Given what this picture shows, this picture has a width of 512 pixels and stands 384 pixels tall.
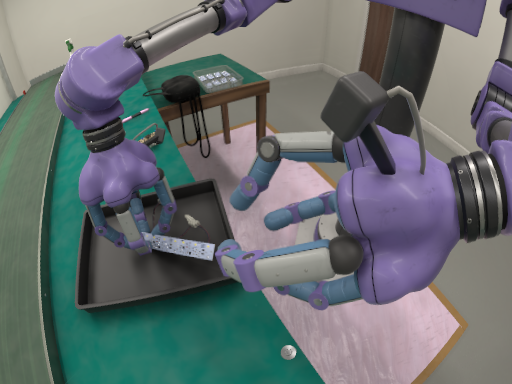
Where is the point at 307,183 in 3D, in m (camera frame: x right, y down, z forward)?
(0.324, -0.053, 1.601)

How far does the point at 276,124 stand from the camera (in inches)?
82.08

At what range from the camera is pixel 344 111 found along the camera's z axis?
94 mm

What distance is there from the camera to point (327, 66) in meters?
2.943

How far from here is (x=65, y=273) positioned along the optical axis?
38.6cm

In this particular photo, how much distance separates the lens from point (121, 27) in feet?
5.431

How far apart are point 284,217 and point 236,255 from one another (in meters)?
0.111

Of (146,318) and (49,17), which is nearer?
(146,318)

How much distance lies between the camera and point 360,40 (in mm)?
2313

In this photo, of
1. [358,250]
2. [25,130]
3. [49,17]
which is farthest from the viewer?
[49,17]

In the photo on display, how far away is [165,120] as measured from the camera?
0.972 meters

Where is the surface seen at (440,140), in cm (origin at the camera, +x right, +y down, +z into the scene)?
(175.4, -49.0, 198.4)

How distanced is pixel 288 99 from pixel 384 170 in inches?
97.36

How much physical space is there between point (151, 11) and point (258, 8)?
2.005 metres

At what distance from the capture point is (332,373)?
84.7 centimetres

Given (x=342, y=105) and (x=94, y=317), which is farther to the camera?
(x=94, y=317)

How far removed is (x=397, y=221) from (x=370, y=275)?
1.40 inches

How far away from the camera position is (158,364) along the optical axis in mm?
297

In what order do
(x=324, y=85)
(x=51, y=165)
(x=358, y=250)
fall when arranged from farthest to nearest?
(x=324, y=85) > (x=51, y=165) > (x=358, y=250)

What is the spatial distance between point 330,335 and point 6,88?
244.4cm

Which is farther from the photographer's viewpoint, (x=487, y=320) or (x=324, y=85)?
(x=324, y=85)

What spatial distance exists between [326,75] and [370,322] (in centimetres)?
284.0

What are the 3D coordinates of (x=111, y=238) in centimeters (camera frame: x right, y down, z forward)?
(-24.1, 7.8, 38.0)
